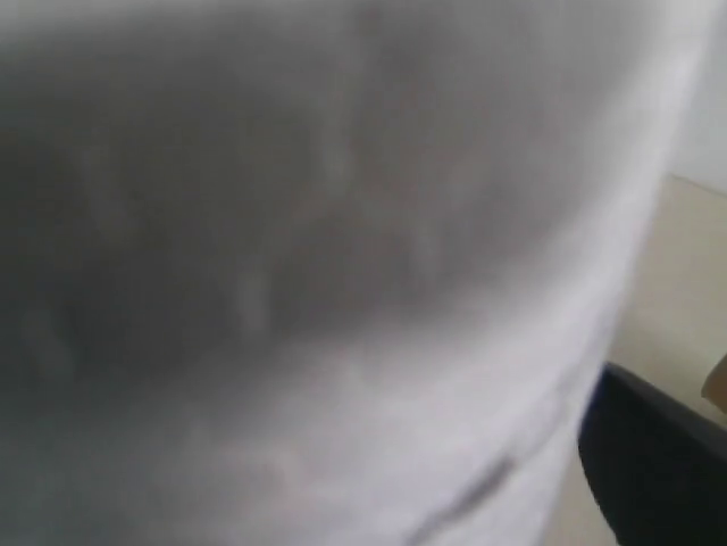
[request] Give the depth of the surface at (645, 441) relative to the camera. (in mm) Roughly is fine.
[reply] 97
[request] Figure out whether the surface at (570, 509) or the surface at (723, 83) is nearer the camera.
[reply] surface at (570, 509)
[request] Out of the surface at (704, 349) and the surface at (711, 92), which one is the farther away?
[reply] surface at (711, 92)
